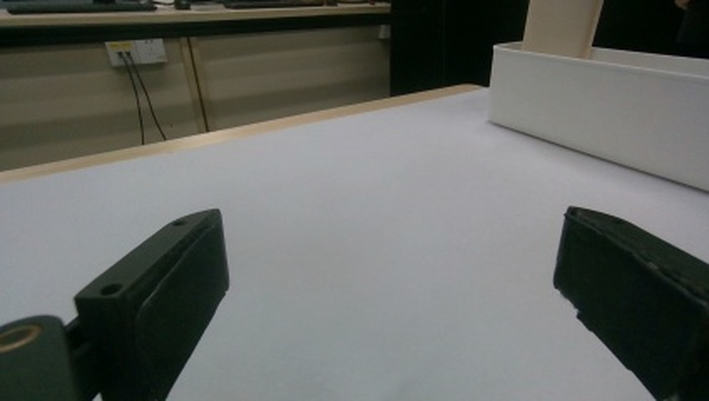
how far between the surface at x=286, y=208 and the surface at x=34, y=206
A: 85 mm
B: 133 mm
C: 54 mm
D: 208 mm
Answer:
D
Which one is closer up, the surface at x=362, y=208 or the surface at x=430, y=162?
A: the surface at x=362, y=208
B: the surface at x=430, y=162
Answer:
A
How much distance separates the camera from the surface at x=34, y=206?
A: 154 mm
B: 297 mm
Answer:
B
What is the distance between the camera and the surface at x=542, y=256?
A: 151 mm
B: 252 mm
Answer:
B
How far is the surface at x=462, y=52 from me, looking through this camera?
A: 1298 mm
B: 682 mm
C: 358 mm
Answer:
A
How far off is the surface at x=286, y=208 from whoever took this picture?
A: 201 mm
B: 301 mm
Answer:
B
